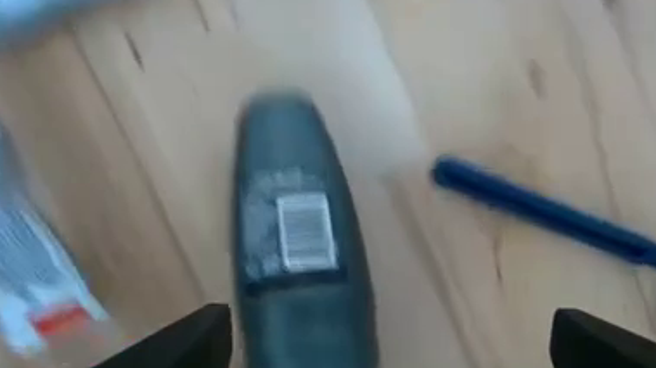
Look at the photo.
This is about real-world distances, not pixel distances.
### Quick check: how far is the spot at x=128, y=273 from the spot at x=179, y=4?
about 3.8 inches

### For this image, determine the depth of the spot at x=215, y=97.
about 7.9 inches

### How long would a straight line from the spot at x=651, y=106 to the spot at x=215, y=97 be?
about 6.2 inches

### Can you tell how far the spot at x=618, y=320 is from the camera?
about 8.0 inches

